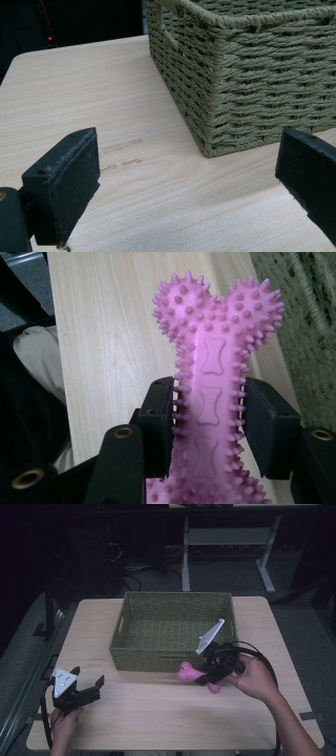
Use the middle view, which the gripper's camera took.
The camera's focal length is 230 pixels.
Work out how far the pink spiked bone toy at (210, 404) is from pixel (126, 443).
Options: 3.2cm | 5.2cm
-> 3.2cm
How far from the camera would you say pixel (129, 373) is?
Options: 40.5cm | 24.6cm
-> 24.6cm
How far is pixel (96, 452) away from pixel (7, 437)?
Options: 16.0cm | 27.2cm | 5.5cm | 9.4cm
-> 16.0cm
